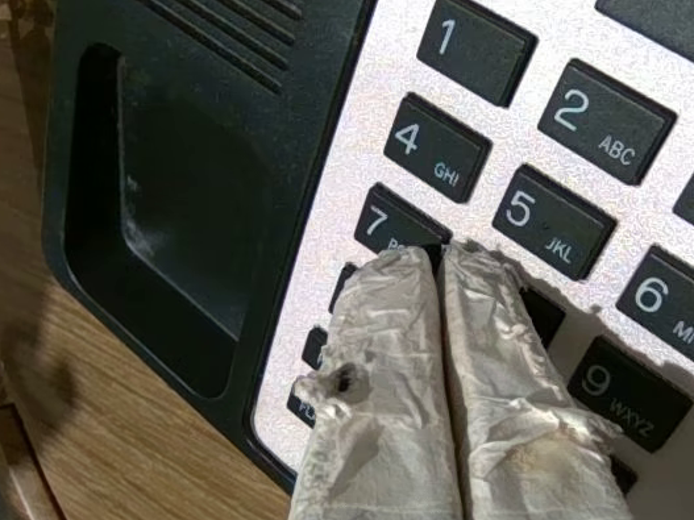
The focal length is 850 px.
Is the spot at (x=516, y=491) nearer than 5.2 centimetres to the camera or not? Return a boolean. false
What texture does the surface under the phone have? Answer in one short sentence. It has a brown wood-grain texture.
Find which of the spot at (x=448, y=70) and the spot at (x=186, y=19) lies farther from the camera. the spot at (x=186, y=19)
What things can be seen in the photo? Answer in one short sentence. A dark desk phone with a keypad, a wooden surface and two gripper fingers wrapped in whitish material are in view.
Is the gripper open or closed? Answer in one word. Closed
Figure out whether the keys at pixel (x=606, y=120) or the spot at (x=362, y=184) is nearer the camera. the keys at pixel (x=606, y=120)
